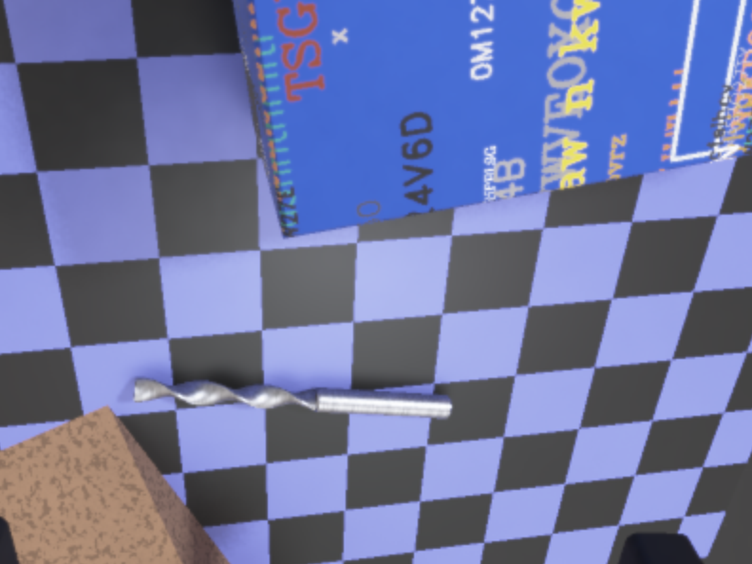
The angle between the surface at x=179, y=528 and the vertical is 0 degrees.
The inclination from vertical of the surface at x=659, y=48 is 90 degrees.
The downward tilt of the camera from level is 54 degrees.
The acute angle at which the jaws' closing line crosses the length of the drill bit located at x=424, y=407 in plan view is 11 degrees.
